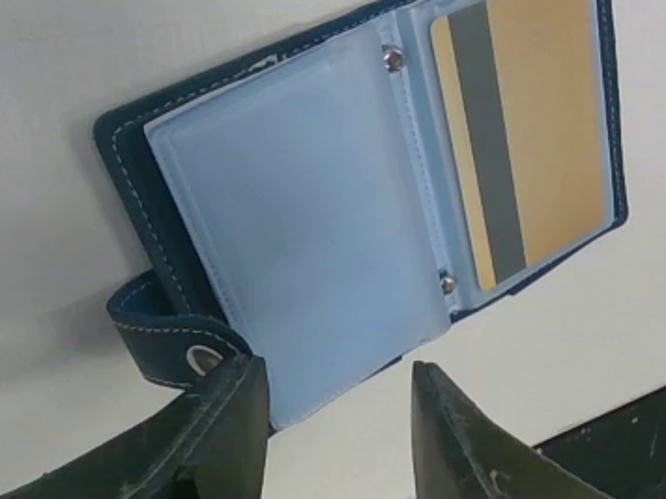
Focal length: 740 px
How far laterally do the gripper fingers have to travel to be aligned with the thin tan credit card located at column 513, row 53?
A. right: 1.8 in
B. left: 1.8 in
A. right: 1.8 in
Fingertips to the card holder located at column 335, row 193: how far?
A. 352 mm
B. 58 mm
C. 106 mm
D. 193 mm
B. 58 mm
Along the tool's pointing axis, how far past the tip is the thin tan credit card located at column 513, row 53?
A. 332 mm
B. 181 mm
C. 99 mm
C. 99 mm
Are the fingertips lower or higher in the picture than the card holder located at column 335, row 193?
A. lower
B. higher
A. lower
